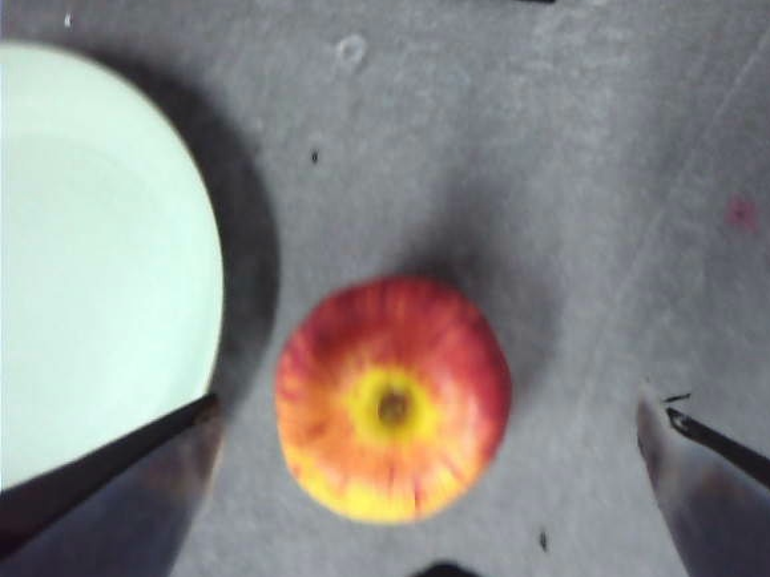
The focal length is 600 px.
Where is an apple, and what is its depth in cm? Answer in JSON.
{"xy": [394, 378], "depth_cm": 16.4}
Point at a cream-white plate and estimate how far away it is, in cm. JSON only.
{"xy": [113, 251], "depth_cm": 24.5}
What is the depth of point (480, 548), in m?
0.21
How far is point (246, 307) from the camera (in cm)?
23.8
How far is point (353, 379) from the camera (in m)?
0.16
